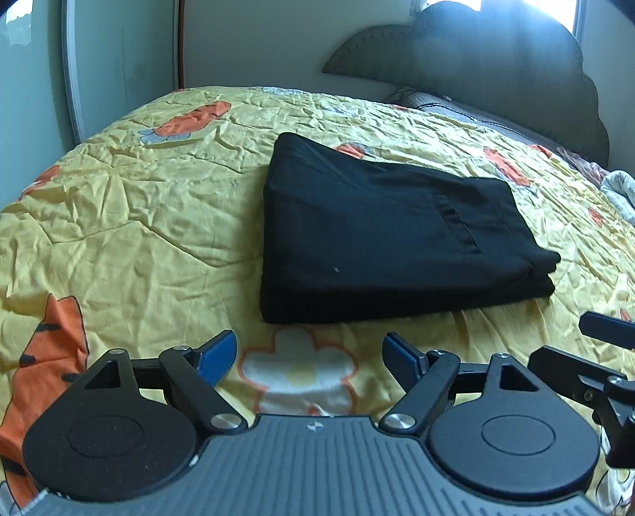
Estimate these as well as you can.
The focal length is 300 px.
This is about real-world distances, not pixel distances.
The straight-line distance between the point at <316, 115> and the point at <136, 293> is 45 cm.
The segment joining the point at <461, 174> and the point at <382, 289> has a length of 32 cm.
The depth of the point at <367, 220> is 22 cm.
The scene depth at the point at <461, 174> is 39 cm.
